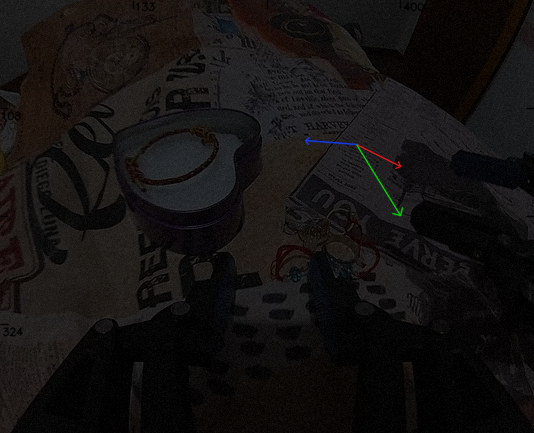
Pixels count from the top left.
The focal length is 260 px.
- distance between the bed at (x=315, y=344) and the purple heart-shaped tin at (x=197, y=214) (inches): 3.3
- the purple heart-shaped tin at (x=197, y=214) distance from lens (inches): 4.7
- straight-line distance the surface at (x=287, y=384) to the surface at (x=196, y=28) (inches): 20.0
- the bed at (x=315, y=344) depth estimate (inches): 4.3
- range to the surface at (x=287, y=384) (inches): 3.8
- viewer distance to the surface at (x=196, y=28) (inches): 14.3
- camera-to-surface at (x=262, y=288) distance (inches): 5.1
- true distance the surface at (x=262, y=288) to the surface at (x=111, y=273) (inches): 3.8
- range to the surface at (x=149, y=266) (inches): 5.4
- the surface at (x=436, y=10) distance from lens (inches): 43.7
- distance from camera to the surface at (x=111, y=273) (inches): 5.5
